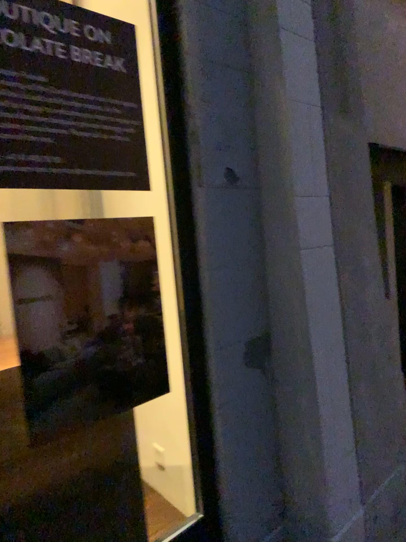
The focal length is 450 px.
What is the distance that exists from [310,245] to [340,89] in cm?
78

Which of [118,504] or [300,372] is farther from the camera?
[300,372]

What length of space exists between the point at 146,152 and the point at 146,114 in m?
0.14

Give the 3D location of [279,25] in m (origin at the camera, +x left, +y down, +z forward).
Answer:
(-0.29, -0.89, 1.67)

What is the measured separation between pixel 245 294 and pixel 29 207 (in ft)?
2.93

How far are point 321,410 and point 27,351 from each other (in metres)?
1.18

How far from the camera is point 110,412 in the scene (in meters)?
1.39

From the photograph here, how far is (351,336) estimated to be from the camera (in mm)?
2035

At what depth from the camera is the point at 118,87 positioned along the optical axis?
1.40 metres

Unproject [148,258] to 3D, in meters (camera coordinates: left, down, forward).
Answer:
(0.18, -0.02, 1.49)

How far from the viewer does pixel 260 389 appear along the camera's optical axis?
1.83m

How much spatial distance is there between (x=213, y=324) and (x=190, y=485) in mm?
607

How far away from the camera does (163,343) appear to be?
169cm

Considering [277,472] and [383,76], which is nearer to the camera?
[277,472]

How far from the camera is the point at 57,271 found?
1247mm

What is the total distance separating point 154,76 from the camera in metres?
1.53

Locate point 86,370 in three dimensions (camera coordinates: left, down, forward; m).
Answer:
(0.34, 0.31, 1.32)

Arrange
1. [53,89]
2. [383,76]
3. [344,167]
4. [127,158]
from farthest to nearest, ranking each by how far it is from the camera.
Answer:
1. [383,76]
2. [344,167]
3. [127,158]
4. [53,89]

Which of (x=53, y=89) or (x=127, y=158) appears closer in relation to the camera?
(x=53, y=89)

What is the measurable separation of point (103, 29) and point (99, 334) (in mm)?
919

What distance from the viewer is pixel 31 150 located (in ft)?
3.94

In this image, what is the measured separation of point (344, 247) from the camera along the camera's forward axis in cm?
206

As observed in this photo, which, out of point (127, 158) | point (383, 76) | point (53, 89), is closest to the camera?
point (53, 89)
